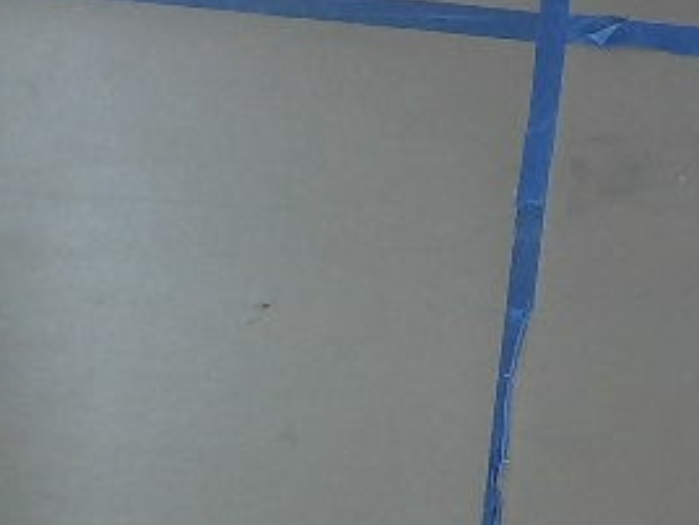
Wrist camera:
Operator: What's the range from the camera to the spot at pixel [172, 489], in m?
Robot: 0.47
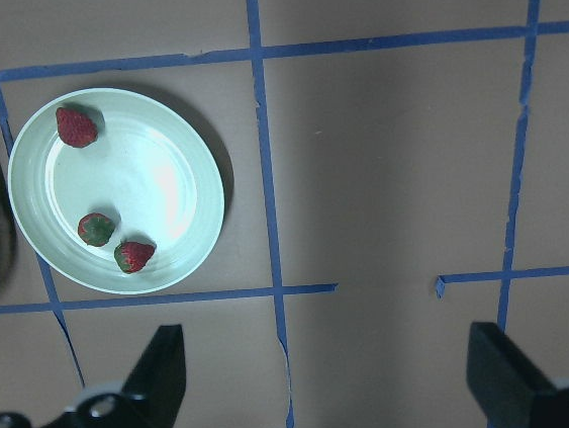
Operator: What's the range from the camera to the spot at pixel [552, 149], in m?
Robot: 0.44
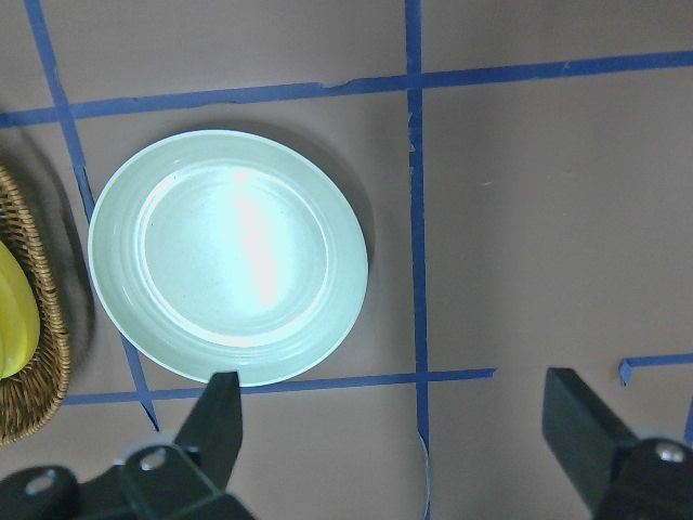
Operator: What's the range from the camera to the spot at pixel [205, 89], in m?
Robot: 0.34
